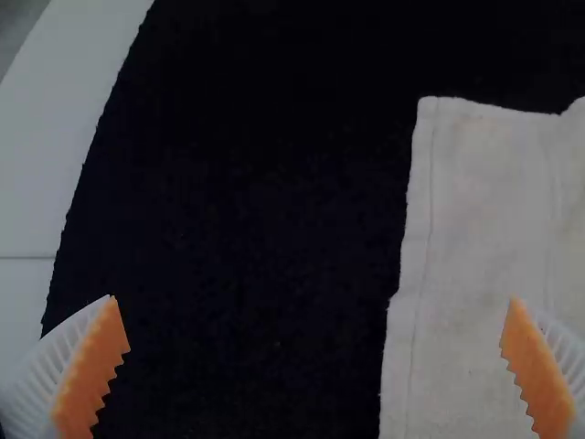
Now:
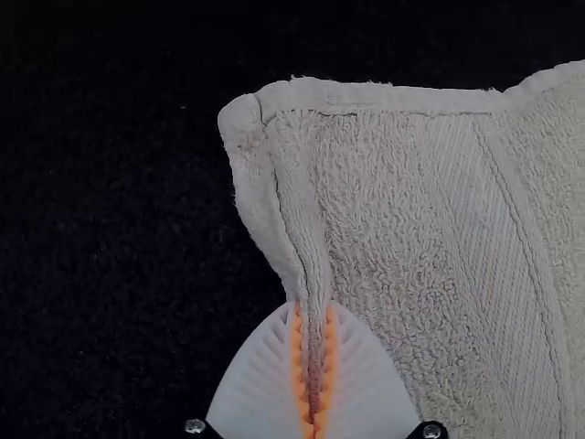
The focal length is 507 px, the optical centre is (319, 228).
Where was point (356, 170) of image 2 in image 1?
[468, 133]
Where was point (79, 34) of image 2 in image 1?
[342, 49]
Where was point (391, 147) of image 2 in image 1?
[486, 126]
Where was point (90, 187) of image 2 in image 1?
[349, 119]
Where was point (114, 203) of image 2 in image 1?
[360, 128]
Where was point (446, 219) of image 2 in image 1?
[505, 160]
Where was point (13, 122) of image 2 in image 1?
[305, 84]
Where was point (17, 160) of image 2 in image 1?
[309, 102]
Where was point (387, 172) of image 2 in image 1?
[482, 136]
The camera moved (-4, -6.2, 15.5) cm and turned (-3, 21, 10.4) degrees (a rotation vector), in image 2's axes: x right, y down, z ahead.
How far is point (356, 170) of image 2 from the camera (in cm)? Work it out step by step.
In image 1: (468, 133)
Lens distortion: too large to triangulate
Depth by eye: about 13.5 cm
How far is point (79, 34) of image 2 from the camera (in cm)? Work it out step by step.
In image 1: (342, 49)
Lens distortion: too large to triangulate
Depth by eye: about 14.2 cm
